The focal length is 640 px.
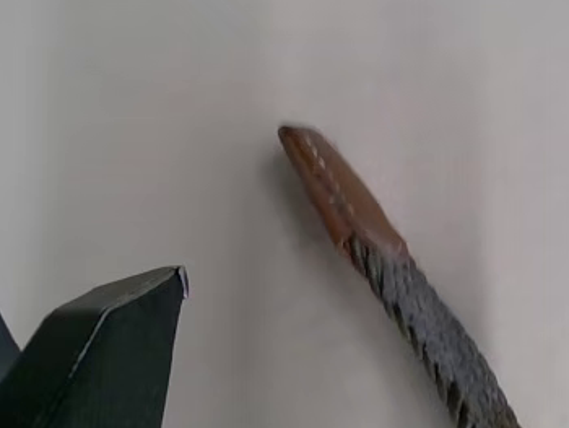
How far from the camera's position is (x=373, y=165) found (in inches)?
6.37

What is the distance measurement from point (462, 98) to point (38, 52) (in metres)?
0.112

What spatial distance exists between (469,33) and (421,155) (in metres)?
0.036

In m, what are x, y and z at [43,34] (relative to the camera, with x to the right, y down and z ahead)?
(-0.063, -0.047, 0.178)

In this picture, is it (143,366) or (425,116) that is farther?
(425,116)

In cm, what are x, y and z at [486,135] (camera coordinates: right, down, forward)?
(5.3, -2.1, 16.1)

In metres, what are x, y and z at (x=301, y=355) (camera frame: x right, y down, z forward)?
(0.004, 0.034, 0.152)

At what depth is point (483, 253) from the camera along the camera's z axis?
0.154 metres

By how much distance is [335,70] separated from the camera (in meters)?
0.168

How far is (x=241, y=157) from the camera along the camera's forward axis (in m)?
0.166

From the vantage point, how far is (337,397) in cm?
15.0

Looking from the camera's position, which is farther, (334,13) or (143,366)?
(334,13)

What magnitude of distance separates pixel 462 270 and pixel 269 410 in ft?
0.188

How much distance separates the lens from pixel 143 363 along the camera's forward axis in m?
0.085

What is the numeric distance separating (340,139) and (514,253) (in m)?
0.053

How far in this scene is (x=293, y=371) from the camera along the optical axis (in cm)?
15.2

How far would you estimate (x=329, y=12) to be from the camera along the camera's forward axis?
0.171m

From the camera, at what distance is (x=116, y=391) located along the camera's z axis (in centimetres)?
7.5

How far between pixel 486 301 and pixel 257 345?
0.186 ft

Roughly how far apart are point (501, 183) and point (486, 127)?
15mm
